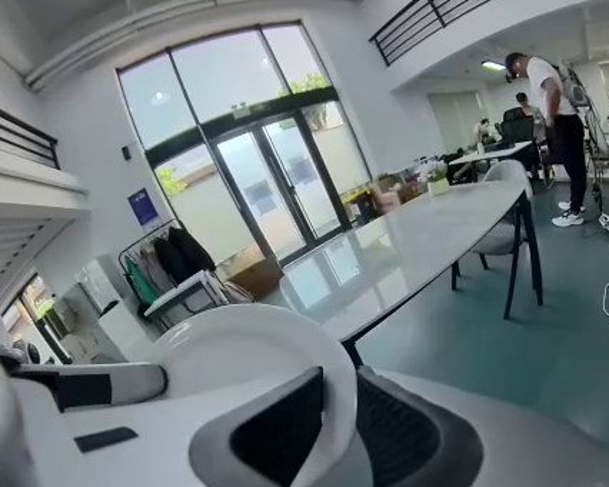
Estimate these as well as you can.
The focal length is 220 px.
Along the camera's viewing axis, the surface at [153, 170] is 295 cm out.
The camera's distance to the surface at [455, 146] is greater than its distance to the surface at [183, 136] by 149 cm.
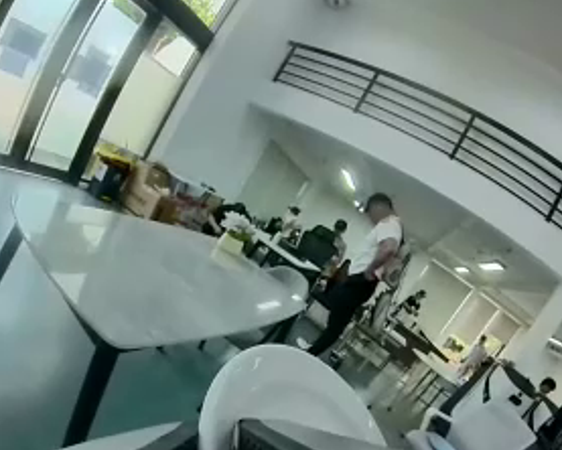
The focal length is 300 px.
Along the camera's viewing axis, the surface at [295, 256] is 274 cm out.
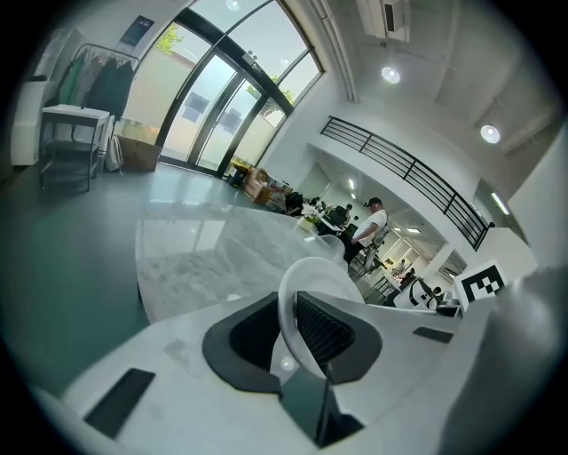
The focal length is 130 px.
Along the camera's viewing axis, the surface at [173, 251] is 27 cm out.
